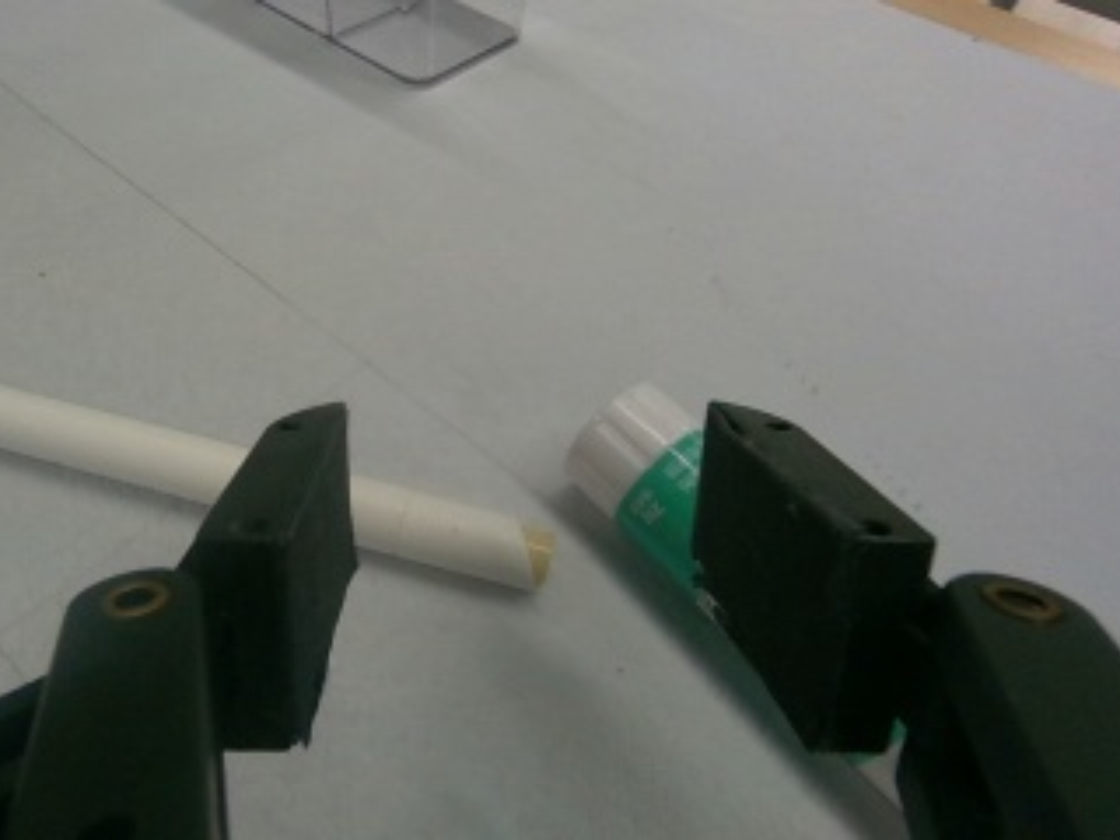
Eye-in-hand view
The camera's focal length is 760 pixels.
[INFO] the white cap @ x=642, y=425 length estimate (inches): 0.9
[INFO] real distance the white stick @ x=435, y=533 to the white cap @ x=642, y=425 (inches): 1.7
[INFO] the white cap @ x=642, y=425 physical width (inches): 0.5
